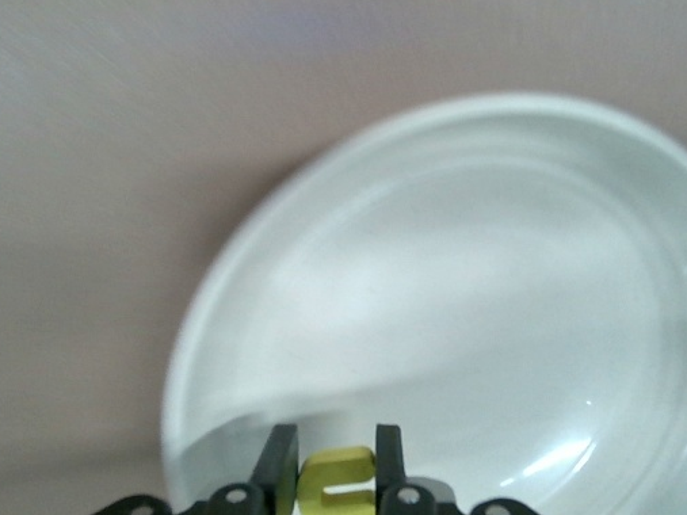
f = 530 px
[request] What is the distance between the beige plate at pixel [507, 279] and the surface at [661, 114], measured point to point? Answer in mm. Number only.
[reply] 77
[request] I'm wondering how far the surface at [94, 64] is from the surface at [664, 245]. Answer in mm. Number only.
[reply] 186
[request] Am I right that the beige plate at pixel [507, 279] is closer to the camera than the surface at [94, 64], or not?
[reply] no
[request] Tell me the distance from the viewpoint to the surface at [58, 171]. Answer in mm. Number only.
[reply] 155
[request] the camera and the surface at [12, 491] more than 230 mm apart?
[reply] no
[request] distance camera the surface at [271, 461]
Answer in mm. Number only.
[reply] 134
